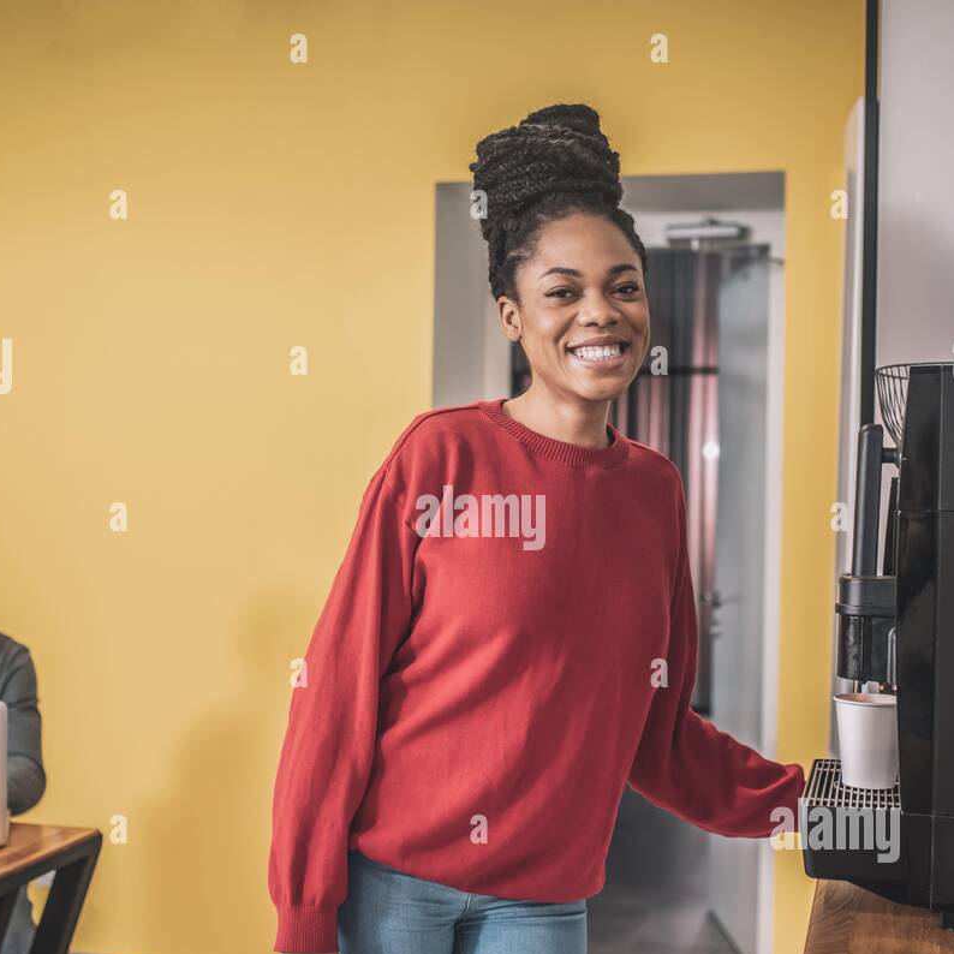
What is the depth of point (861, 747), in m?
1.14
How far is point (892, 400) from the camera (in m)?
1.33
